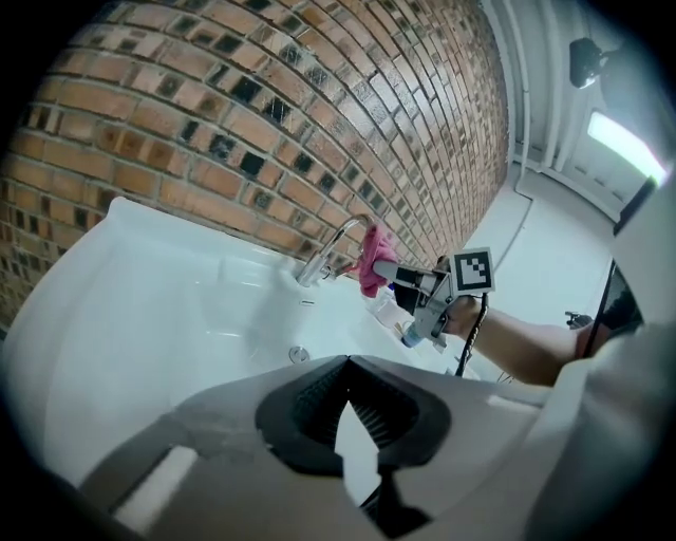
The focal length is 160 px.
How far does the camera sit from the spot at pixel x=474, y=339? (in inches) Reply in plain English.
In camera coordinates, the spot at pixel x=474, y=339 has a depth of 7.3 inches.
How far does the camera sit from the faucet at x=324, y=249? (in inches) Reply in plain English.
In camera coordinates, the faucet at x=324, y=249 has a depth of 16.9 inches.
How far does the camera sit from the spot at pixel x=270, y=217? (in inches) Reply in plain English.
In camera coordinates, the spot at pixel x=270, y=217 has a depth of 14.4 inches.
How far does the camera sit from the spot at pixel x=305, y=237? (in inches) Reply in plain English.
In camera coordinates, the spot at pixel x=305, y=237 has a depth of 17.8 inches.
